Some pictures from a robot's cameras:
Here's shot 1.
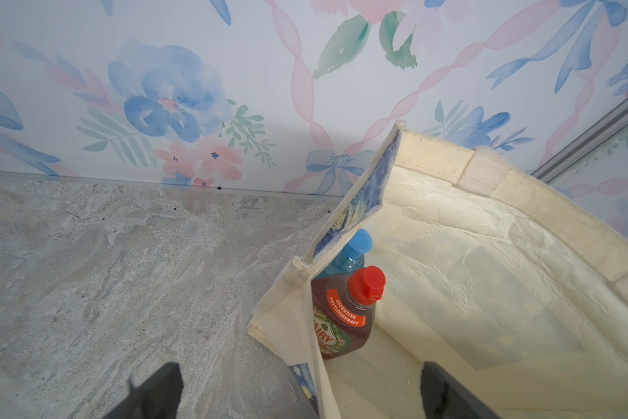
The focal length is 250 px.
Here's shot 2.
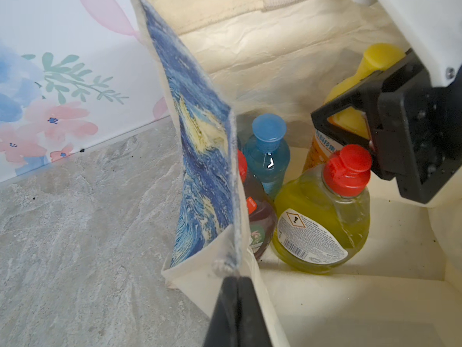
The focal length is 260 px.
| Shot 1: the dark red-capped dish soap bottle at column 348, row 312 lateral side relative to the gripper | right |
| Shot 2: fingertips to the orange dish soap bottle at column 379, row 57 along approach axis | 121 mm |
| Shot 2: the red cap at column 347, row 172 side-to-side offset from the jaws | 74 mm right |
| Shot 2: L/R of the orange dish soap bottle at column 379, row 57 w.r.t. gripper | right |
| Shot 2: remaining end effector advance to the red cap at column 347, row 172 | 85 mm |
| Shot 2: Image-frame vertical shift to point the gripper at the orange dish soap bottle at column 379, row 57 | up |
